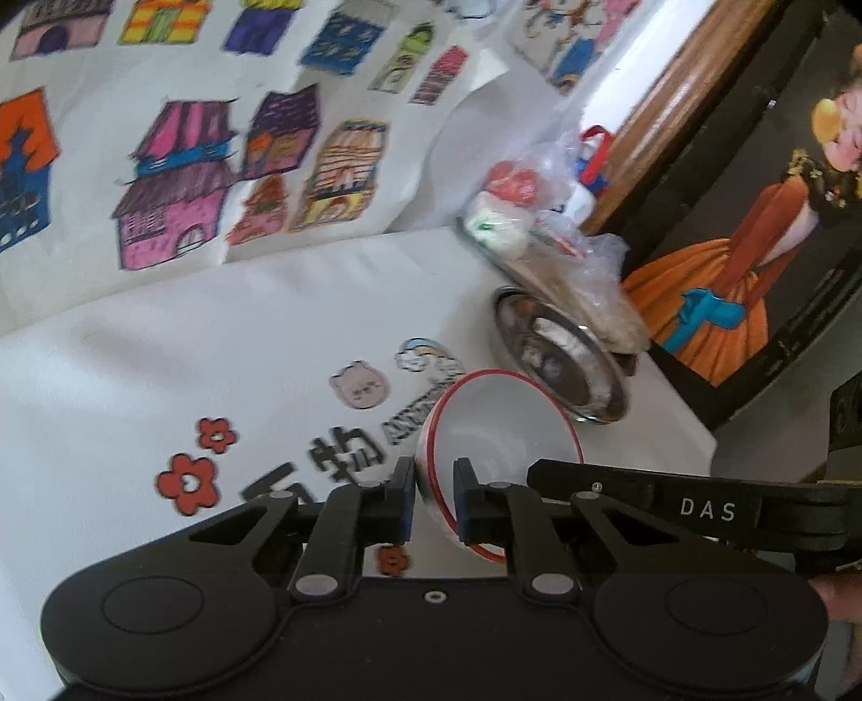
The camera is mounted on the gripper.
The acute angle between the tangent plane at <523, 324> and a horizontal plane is 27°.
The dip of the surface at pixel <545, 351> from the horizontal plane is 8°.
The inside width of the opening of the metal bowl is 14.5 cm.
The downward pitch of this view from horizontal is 36°.
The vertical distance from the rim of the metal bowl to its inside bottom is 2.4 cm.
